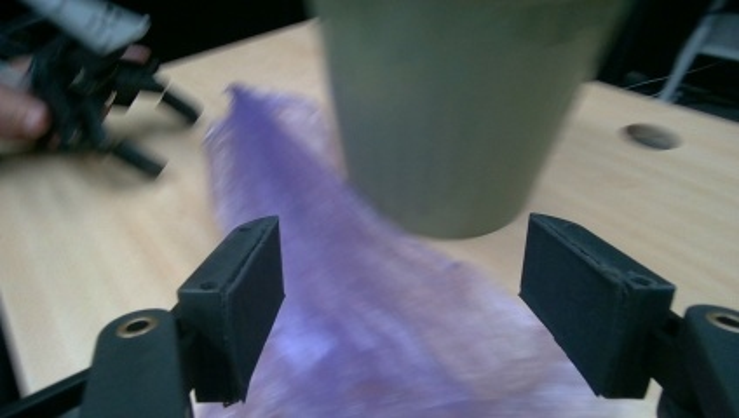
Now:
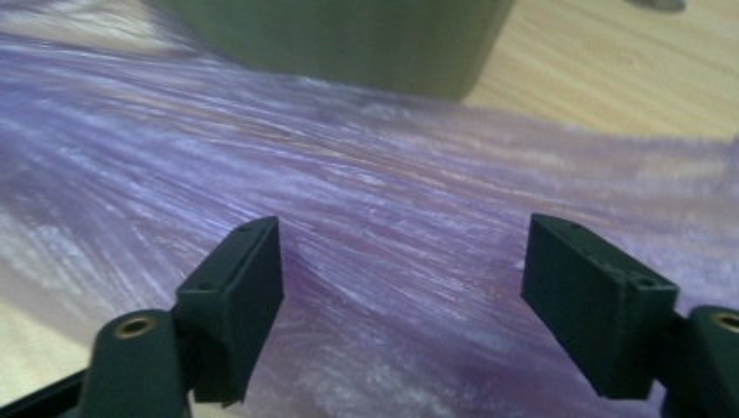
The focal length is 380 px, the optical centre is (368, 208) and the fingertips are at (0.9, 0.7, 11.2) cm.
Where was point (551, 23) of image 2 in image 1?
[581, 162]
